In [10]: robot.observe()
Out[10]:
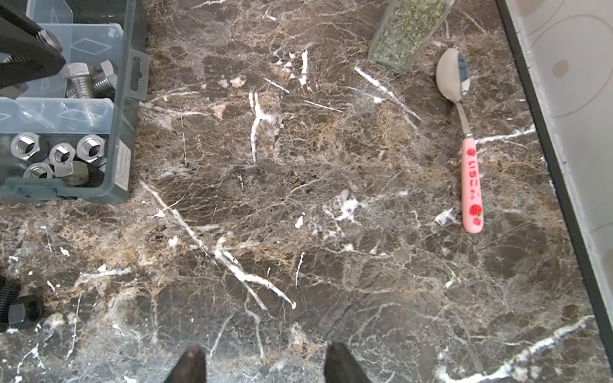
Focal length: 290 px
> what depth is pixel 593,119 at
360 mm
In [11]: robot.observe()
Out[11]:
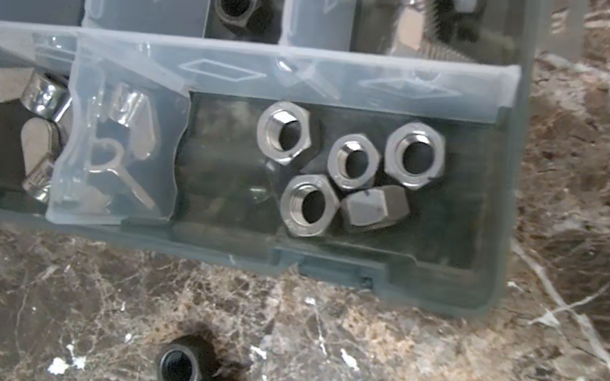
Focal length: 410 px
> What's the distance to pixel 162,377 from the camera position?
196 mm
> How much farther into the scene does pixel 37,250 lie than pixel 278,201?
53 mm
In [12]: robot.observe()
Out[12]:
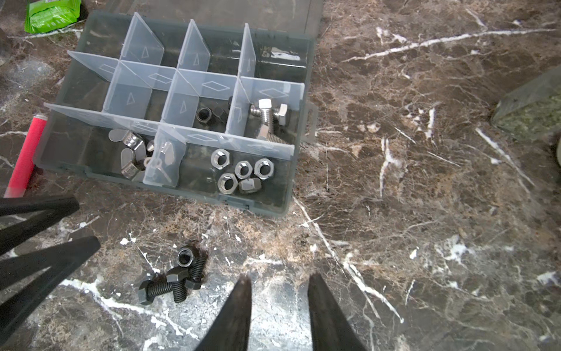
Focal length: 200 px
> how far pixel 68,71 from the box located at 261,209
289 mm
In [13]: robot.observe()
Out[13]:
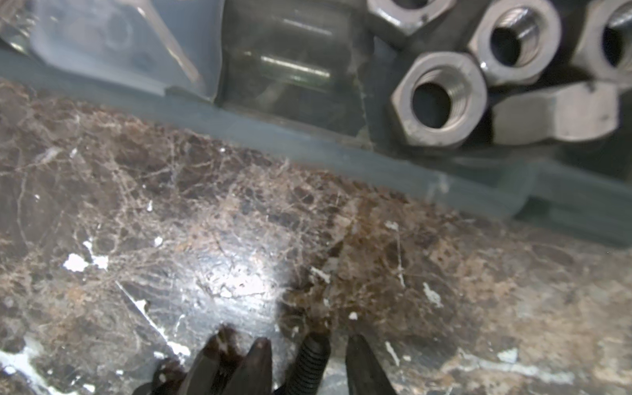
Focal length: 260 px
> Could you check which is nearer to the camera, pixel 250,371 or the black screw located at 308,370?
Pixel 250,371
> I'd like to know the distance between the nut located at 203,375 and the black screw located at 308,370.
38 mm
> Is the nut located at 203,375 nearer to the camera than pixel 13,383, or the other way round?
The nut located at 203,375
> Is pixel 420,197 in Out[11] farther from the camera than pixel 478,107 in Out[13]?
Yes
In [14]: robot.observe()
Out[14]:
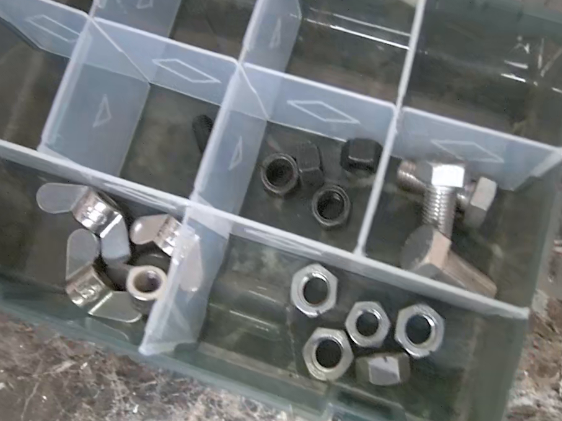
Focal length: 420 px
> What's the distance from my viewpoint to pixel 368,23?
243 mm
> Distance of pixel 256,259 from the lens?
233 mm
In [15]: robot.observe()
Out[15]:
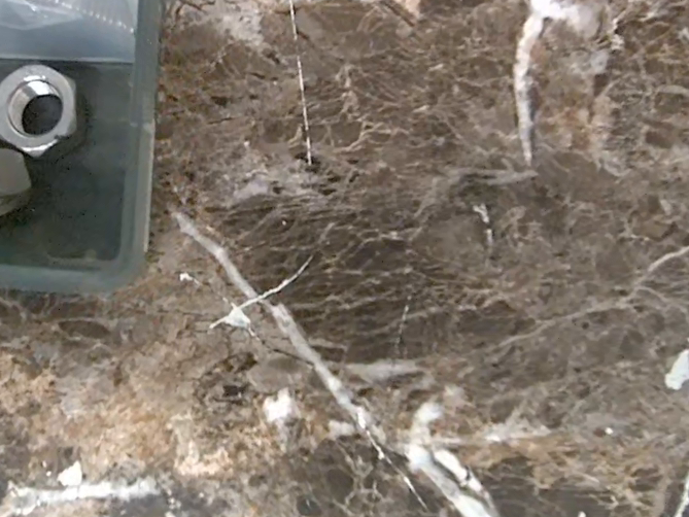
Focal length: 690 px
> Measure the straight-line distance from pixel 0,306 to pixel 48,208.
30 mm
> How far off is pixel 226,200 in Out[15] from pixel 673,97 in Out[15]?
136 mm
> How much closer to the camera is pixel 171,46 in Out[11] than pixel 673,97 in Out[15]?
74 mm
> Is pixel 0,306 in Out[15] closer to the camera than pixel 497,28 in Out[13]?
No
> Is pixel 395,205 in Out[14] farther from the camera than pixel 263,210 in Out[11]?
Yes
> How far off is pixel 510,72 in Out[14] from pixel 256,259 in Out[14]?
171 mm
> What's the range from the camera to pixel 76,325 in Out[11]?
232 mm
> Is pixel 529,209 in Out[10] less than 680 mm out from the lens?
Yes
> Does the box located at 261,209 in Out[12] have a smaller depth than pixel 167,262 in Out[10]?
Yes
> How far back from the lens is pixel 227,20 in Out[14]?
270 mm
